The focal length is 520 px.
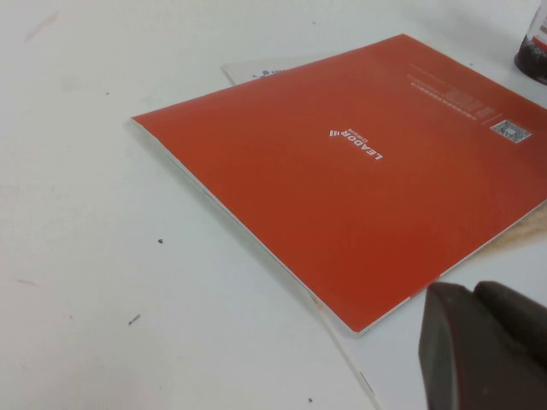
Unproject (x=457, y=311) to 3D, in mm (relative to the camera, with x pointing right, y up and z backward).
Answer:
(35, -19, -100)

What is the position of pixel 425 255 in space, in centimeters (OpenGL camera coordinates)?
(8.1, -2.5, -28.2)

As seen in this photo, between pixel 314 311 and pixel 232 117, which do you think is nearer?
pixel 314 311

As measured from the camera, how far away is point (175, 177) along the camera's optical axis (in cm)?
32.9

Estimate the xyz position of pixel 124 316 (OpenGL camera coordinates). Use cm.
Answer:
(-7.3, -5.1, -25.2)

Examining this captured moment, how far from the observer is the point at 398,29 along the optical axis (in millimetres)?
518

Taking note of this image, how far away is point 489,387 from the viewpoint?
7.7 cm

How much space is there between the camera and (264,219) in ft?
0.965

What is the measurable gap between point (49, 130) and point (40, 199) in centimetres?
7.0

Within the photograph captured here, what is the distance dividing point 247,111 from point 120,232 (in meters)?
0.136

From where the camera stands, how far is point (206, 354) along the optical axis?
23.9 centimetres

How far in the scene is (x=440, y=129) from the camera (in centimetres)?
37.7

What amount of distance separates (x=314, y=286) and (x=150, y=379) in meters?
0.088

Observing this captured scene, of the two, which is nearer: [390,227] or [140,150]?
[390,227]

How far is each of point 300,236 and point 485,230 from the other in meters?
0.109

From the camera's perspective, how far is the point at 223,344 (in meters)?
0.242

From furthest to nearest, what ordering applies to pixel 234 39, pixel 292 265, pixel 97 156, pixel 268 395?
pixel 234 39, pixel 97 156, pixel 292 265, pixel 268 395

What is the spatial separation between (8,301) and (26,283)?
1.2 centimetres

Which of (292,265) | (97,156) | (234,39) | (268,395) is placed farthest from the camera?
(234,39)

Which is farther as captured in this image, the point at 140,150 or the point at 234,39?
the point at 234,39

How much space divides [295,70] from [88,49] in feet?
0.570

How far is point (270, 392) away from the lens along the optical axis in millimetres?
227

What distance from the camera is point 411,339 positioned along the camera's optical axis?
24.8cm
